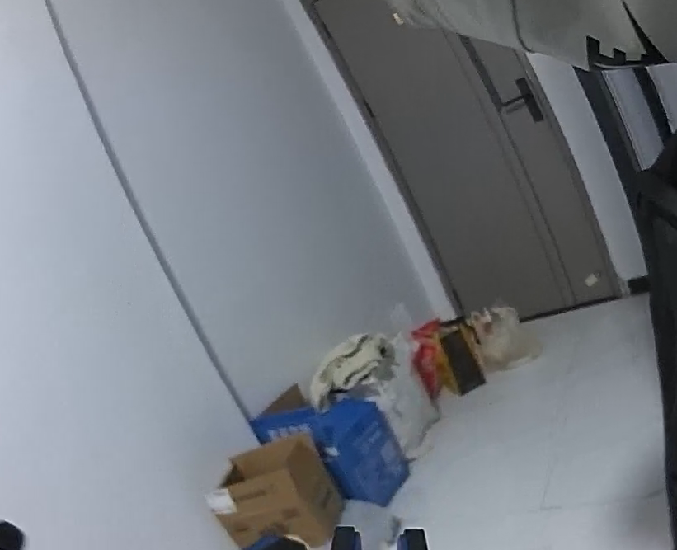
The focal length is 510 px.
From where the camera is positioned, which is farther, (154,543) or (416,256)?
(416,256)

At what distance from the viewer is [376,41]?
2.28m

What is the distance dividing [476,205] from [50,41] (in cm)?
186.8

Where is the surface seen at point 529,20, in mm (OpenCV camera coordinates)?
(90, -136, 223)

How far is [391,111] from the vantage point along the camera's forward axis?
7.761 feet

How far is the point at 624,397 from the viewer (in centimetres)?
126.9

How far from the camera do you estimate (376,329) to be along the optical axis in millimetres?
2044

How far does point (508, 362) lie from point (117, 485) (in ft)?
4.70

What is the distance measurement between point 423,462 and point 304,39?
6.789 feet

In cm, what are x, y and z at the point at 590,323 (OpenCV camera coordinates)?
(102.7, 15.8, 190.5)

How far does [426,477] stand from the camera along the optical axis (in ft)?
4.47

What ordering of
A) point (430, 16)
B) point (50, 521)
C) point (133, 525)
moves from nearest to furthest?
point (430, 16) < point (50, 521) < point (133, 525)

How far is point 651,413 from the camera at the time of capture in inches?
44.06

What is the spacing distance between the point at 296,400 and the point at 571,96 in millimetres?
1654

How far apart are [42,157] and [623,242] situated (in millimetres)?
2161

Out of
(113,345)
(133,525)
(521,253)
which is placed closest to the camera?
(133,525)

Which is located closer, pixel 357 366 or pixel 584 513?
pixel 584 513

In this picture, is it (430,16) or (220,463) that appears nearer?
(430,16)

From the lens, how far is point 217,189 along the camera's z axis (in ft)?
5.32

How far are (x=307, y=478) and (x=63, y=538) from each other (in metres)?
0.58

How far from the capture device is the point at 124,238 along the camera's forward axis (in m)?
1.28

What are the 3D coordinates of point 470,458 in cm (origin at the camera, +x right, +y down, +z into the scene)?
(37.9, 51.8, 134.8)

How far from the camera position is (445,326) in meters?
1.89
